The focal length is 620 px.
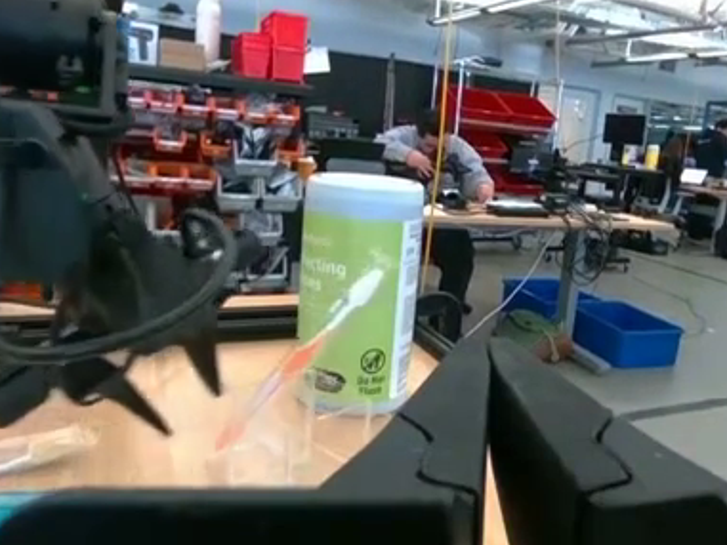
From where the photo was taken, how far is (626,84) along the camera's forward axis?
558.6 cm

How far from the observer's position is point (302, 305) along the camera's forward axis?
0.57m

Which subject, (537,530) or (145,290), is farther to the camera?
(145,290)

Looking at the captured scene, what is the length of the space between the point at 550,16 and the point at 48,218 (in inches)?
236.62

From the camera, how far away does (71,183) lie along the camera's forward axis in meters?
0.28

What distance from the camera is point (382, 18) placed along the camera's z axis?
5423 millimetres

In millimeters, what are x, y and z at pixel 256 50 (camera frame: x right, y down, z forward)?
(-397, -838, 2349)

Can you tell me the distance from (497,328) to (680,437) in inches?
44.88

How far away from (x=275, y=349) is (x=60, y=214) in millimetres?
455

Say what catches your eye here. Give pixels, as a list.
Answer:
- pink-handled toothbrush (311, 353)

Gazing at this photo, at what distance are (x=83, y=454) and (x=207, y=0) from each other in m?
2.31

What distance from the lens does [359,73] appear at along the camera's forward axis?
15.852 feet

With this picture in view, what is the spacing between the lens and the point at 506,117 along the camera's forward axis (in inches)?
174.68

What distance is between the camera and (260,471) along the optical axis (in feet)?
1.56

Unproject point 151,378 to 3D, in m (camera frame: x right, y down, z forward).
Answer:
(-0.205, 0.103, 0.629)

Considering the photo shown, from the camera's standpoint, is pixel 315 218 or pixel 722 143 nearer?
pixel 315 218

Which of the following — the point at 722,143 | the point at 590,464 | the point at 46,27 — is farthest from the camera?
the point at 722,143

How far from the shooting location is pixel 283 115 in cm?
234.1
